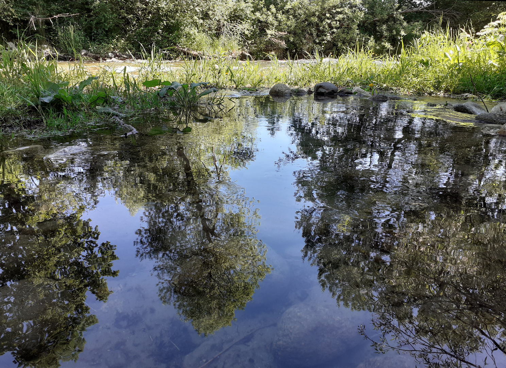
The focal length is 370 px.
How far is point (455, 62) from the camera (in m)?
4.229
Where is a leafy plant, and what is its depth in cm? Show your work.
Position in the image: (179, 92)
Endpoints: (142, 83), (216, 91)
Size in pixels = √((216 - 142)² + (91 - 83)²) = 74 px
Real size ≈ 62.2 cm
Depth = focal length × real size / size in pixels = 370 × 62.2 / 74 = 311.0 cm
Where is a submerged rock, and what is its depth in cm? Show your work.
Position in the image: (66, 151)
Endpoints: (44, 157), (85, 147)
Size in pixels = √((85 - 44)² + (157 - 147)²) = 42 px
Real size ≈ 24.5 cm
Depth = focal length × real size / size in pixels = 370 × 24.5 / 42 = 215.8 cm
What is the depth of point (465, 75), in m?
4.144
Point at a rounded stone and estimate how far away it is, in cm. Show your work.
Position in the image: (469, 108)
Endpoints: (451, 106), (485, 110)
Size in pixels = √((485 - 451)² + (110 - 106)²) = 34 px
Real size ≈ 29.8 cm
Depth = focal length × real size / size in pixels = 370 × 29.8 / 34 = 324.3 cm
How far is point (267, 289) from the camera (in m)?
1.201
